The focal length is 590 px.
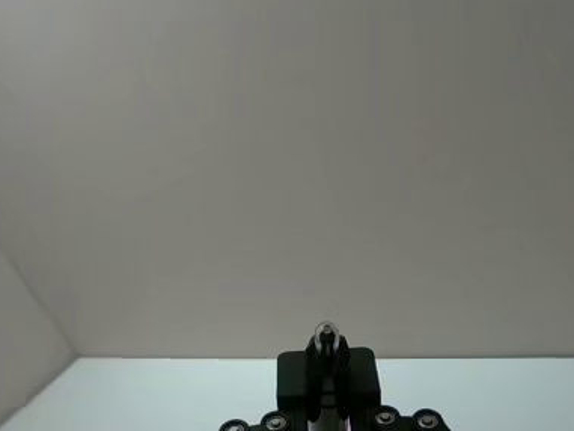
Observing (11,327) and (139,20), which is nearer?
(139,20)

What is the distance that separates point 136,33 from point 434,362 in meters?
0.396

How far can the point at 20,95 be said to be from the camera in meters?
0.638

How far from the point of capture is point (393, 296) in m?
0.549

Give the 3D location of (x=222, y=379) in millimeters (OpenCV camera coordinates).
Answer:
(-69, 175, 646)

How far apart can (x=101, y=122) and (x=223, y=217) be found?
0.512 ft

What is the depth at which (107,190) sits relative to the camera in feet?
2.153

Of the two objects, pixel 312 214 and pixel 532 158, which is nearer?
pixel 532 158

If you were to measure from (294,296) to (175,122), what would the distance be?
209mm

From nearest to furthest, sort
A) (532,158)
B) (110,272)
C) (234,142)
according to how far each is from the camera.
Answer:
(532,158) < (234,142) < (110,272)

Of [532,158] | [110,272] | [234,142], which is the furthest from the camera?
[110,272]

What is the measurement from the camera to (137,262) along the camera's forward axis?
70.2cm

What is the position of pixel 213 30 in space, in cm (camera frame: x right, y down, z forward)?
(-6.0, -15.1, 48.2)

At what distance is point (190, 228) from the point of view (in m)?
0.627

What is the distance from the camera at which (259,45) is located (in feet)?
1.539

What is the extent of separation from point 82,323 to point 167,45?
479 millimetres

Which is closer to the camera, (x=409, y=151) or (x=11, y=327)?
(x=409, y=151)

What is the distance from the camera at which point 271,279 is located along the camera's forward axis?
2.008ft

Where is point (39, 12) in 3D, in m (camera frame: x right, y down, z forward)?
(-0.233, -0.192, 0.560)

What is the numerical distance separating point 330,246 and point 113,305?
14.09 inches

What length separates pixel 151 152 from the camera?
1.941 ft

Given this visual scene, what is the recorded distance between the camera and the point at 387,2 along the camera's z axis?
0.403 m

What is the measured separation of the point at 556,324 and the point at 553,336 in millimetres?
14
